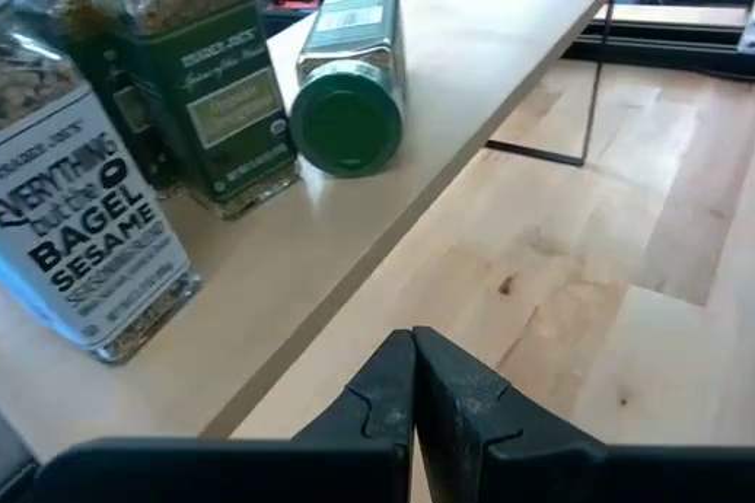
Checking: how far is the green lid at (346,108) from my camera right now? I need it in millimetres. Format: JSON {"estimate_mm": 175}
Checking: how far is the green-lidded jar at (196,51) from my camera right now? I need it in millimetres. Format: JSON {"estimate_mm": 145}
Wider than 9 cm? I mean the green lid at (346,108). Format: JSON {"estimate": false}
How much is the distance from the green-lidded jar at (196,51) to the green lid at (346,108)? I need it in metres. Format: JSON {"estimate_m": 0.055}
